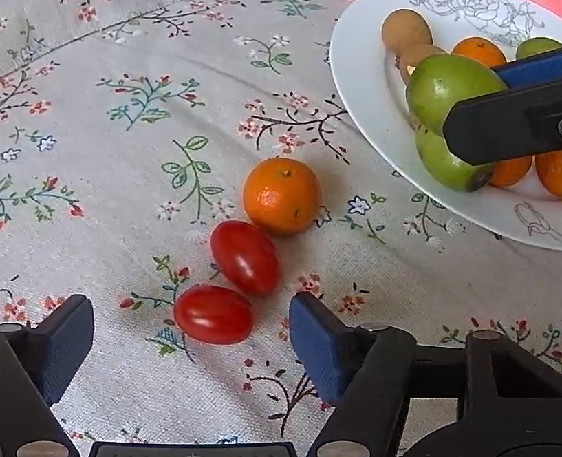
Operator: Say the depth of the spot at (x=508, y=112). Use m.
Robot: 0.128 metres
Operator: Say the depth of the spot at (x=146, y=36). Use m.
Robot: 0.276 metres
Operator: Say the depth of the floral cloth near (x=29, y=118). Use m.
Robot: 0.231 metres
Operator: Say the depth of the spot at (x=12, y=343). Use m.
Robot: 0.098 metres
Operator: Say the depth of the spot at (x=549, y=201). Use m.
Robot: 0.219 metres
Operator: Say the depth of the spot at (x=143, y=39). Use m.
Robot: 0.275 metres
